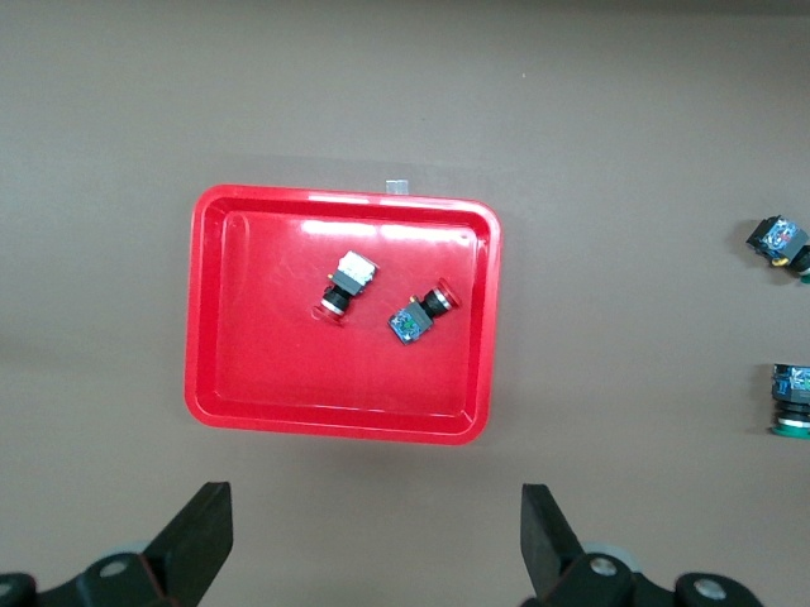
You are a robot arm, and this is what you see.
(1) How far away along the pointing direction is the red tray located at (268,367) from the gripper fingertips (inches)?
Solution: That'd be 15 in.
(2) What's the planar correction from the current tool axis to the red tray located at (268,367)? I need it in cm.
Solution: You'd move 15 cm left and 4 cm down.
